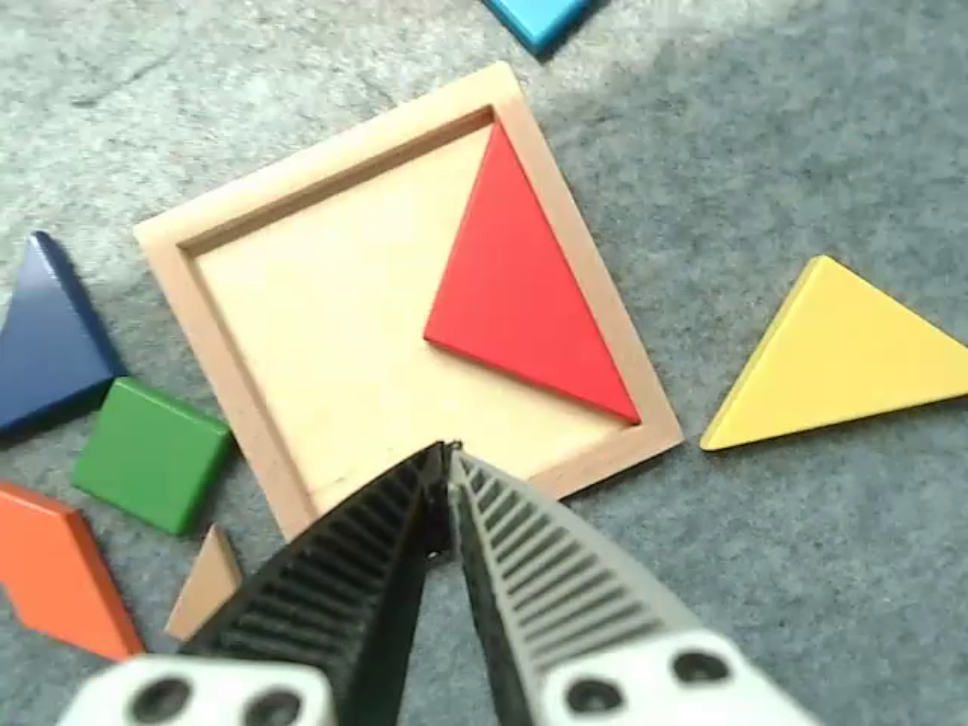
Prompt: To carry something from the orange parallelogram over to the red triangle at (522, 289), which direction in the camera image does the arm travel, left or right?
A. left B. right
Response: B

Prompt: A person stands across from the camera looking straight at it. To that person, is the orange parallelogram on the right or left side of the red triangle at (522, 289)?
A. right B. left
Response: A

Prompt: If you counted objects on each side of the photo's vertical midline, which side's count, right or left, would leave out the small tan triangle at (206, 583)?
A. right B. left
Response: A

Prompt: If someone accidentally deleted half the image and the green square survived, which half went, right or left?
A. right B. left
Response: A

